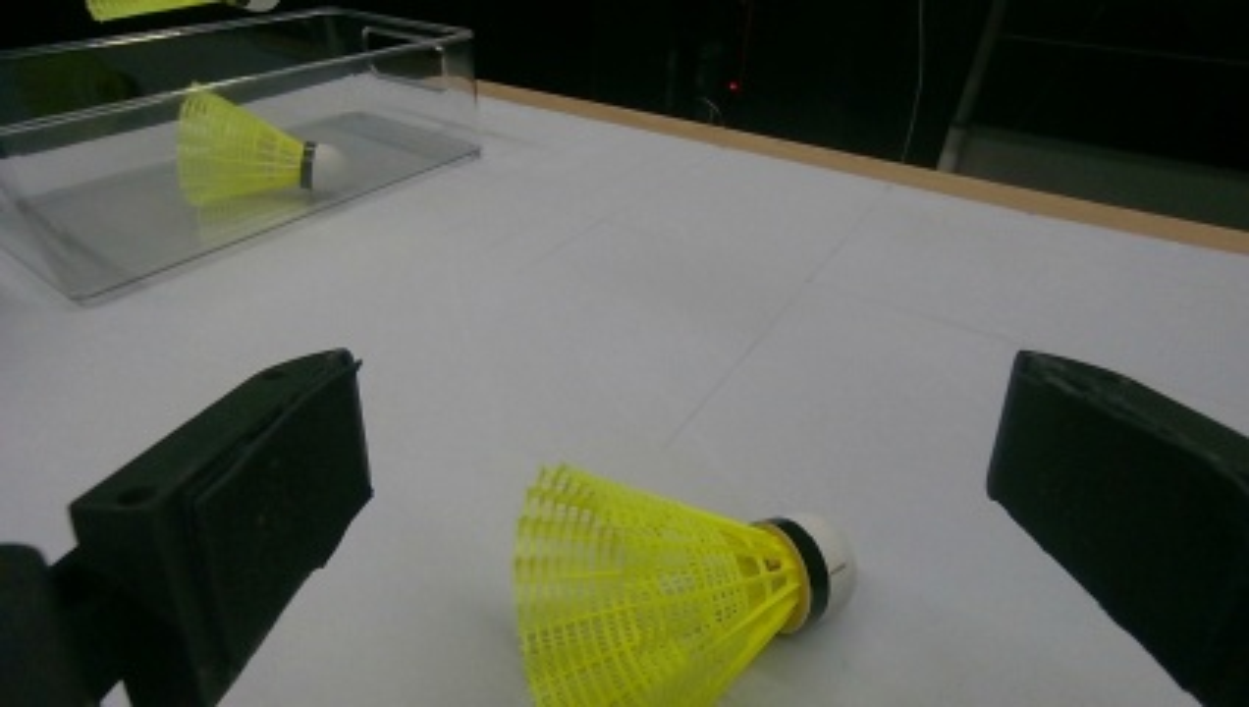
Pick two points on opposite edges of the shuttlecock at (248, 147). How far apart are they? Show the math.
Actual span ≈ 7.4 cm
Opposite edges: (178, 147), (334, 147)
Span in pixels = 334 − 178 = 156 px
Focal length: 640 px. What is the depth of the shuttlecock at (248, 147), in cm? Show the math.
Depth = focal length × actual span ÷ span in pixels = 640 × 7.4 ÷ 156 = 30.4 cm
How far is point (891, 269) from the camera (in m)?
0.31
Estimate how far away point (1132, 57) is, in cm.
116.7
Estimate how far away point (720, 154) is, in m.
0.44
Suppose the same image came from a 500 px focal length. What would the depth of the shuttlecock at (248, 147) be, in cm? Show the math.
Depth = focal length × actual span ÷ span in pixels = 500 × 7.4 ÷ 156 = 23.7 cm
